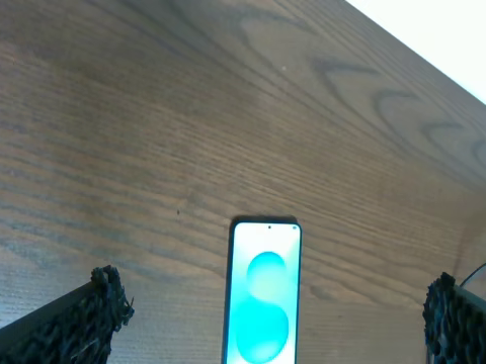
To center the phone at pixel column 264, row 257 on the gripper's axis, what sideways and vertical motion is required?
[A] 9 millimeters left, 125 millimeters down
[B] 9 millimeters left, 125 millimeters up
[A] 9 millimeters left, 125 millimeters down
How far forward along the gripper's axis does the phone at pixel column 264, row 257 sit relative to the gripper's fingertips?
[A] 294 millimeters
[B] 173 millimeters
[B] 173 millimeters
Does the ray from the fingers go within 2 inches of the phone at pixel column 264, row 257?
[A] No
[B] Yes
[A] No
